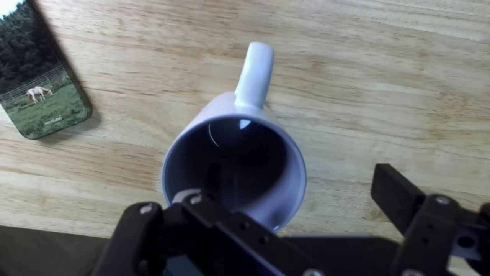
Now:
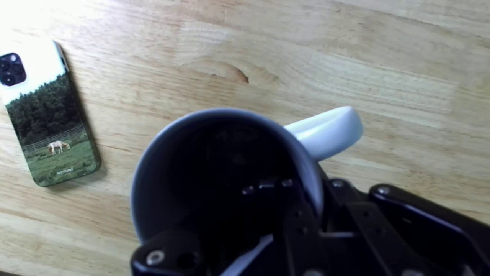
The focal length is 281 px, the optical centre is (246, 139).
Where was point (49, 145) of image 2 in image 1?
[28, 92]
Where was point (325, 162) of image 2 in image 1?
[345, 90]
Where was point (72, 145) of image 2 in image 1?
[54, 90]
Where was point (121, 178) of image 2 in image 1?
[117, 123]
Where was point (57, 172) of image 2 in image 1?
[45, 123]
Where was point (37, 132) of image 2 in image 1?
[10, 77]
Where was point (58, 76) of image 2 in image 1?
[18, 5]
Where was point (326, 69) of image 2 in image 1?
out of view
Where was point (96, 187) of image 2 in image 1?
[92, 135]
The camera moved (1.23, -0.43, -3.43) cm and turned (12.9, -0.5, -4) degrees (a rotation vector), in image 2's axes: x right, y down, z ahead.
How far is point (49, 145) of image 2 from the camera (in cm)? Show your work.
In image 1: (28, 92)
Lens distortion: small
Without the rotation = (28, 92) rotated by (-12.9, 0.5, 4) degrees = (37, 141)
Disparity in x = 37 - 49 = -12 px
Pixels from centre = 37 - 246 = -209 px
Depth = (focal length × move right - pixels from centre × move ahead) / disparity = (281 × 1.23 - (-209) × (-3.43)) / (-12) = (345.63 - 716.87) / (-12) = -371.24 / (-12) = 30.9 cm
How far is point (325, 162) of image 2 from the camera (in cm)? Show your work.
In image 1: (345, 90)
Lens distortion: small
Without the rotation = (345, 90) rotated by (-12.9, 0.5, 4) degrees = (348, 161)
Disparity in x = 348 - 325 = 23 px
Pixels from centre = 348 - 246 = 102 px
Depth = (focal length × move right - pixels from centre × move ahead) / disparity = (281 × 1.23 - 102 × (-3.43)) / 23 = (345.63 - (-349.86)) / 23 = 695.49 / 23 = 30.2 cm
